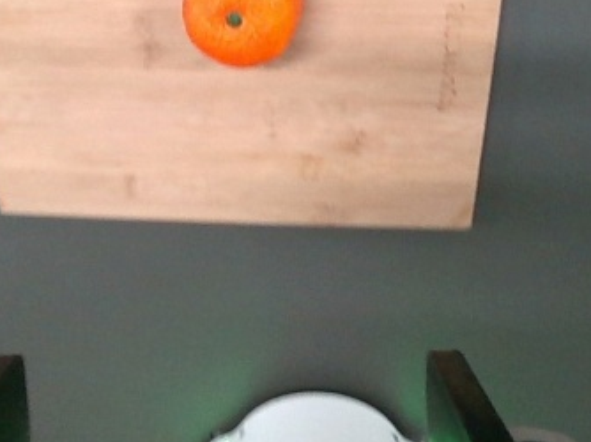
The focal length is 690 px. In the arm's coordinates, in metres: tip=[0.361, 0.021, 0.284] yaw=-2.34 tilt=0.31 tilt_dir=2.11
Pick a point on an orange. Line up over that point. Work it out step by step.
Orange: pixel (241, 7)
Where the gripper would land: (292, 65)
Gap right in the image ≈ -0.023 m
Gap up in the image ≈ 0.047 m
Image right, in the arm's axes = (cos(yaw), sin(yaw)) = (cos(-2.34), sin(-2.34)) = (-0.696, -0.718)
Image up, in the arm's axes = (-sin(yaw), cos(yaw)) = (0.718, -0.696)
Move = gap right × image right + gap up × image up = -0.023 × (-0.696, -0.718) + 0.047 × (0.718, -0.696) = (0.050, -0.016) m
Goal = tip + move = (0.361, 0.021) + (0.050, -0.016) = (0.411, 0.005) m
Length of the move = √(0.050² + (-0.016)²) = 0.052 m
Already lined up (within 0.02 m)? 0.052 ≥ 0.02, so no
